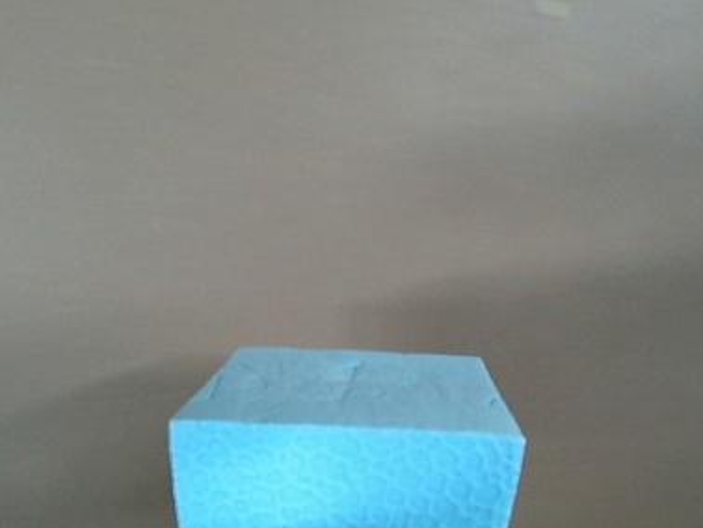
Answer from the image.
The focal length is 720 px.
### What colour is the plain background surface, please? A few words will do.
Dull greyish brown

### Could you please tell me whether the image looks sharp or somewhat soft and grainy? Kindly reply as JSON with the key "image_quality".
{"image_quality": "somewhat soft and grainy"}

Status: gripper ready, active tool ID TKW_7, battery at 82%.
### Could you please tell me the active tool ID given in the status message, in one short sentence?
The active tool ID is TKW_7.

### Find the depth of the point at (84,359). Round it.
24 centimetres.

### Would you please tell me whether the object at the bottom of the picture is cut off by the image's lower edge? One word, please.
Yes

